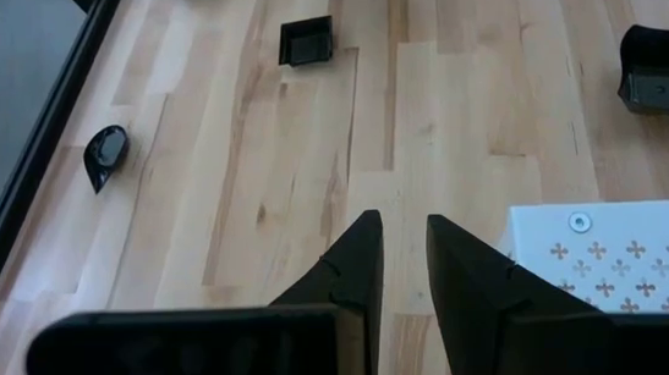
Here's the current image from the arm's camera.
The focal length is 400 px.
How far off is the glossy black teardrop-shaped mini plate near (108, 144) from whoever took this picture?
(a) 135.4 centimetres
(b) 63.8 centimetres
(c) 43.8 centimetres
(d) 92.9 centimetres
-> (c)
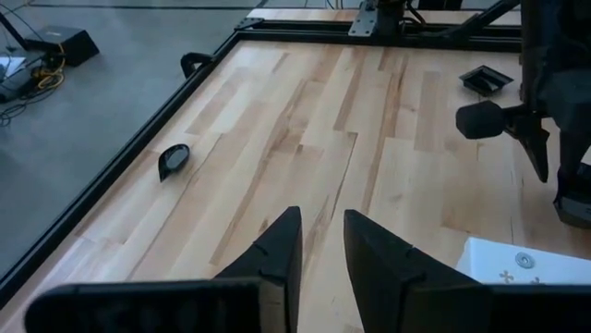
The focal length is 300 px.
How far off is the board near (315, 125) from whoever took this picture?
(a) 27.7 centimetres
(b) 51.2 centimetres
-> (b)
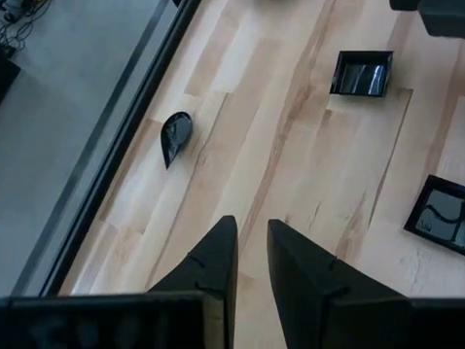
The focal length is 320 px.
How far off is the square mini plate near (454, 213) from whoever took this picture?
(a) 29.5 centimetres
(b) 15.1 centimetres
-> (a)
